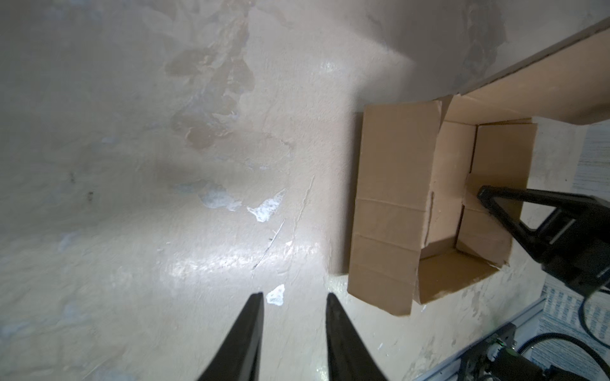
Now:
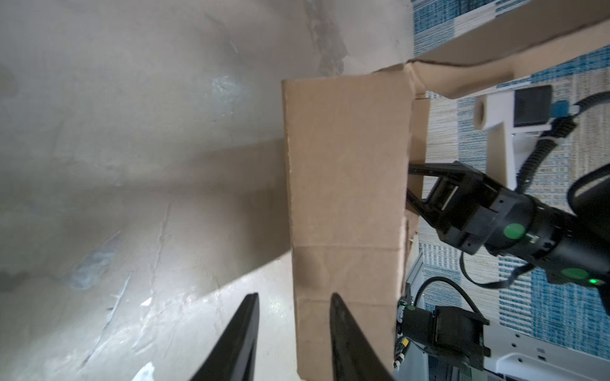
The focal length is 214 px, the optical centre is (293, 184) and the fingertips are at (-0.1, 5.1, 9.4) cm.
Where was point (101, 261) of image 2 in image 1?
[272, 206]
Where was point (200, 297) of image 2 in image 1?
[319, 253]
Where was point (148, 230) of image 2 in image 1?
[298, 192]
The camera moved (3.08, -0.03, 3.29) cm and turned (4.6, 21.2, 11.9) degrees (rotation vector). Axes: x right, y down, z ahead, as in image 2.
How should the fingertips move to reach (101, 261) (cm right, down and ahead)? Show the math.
In image 1: (272, 206)
Lens distortion: small
Without the rotation = (272, 206) rotated by (-4.6, -21.2, -11.9) degrees = (193, 240)
Shift in x = 193 - 101 = 92 px
Pixels from centre = 193 - 293 = -100 px
Depth = (focal length * move right - pixels from centre * move ahead) / shift = (214 * 3.08 - (-100) * 3.29) / 92 = (659.12 - (-329)) / 92 = 988.12 / 92 = 10.7 cm
Right of the camera ~ -9.6 cm
Down from the camera ~ 3.7 cm
From the fingertips = (right, down, depth) - fingertips = (-9.6, 3.7, 10.7) - (-0.1, 5.1, 9.4) = (-9.5, -1.4, 1.3) cm
Would closing now pinch that exact spot? no
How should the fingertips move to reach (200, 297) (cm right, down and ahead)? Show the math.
In image 1: (319, 253)
Lens distortion: small
Without the rotation = (319, 253) rotated by (-4.6, -21.2, -11.9) degrees = (255, 275)
Shift in x = 255 - 200 = 55 px
Pixels from centre = 255 - 293 = -38 px
Depth = (focal length * move right - pixels from centre * move ahead) / shift = (214 * 3.08 - (-38) * 3.29) / 55 = (659.12 - (-125.02)) / 55 = 784.14 / 55 = 14.3 cm
Right of the camera ~ -6.2 cm
Down from the camera ~ 7.1 cm
From the fingertips = (right, down, depth) - fingertips = (-6.2, 7.1, 14.3) - (-0.1, 5.1, 9.4) = (-6.1, 2.0, 4.9) cm
Would closing now pinch that exact spot? no
